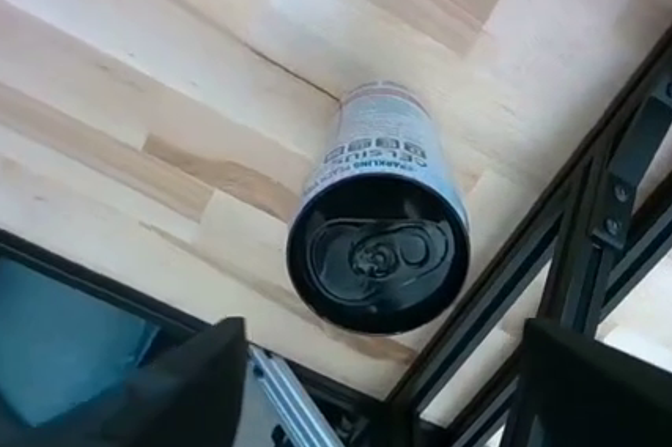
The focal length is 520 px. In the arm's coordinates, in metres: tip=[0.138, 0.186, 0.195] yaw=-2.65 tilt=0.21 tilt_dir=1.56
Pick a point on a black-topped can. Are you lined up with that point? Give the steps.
Black-topped can: at (378, 252)
Where the gripper would land: (403, 236)
Offset right in the image ≈ -0.007 m
Offset up in the image ≈ -0.005 m
Image right, in the arm's axes = (cos(yaw), sin(yaw)) = (cos(-2.65), sin(-2.65)) = (-0.882, -0.472)
Image up, in the arm's axes = (-sin(yaw), cos(yaw)) = (0.472, -0.882)
Move = offset right × image right + offset up × image up = -0.007 × (-0.882, -0.472) + (-0.005) × (0.472, -0.882) = (0.004, 0.008) m
Goal = tip + move = (0.138, 0.186) + (0.004, 0.008) = (0.142, 0.194) m
Length of the move = √(0.004² + 0.008²) = 0.009 m
Lined up (within 0.02 m)? 0.009 < 0.02, so yes
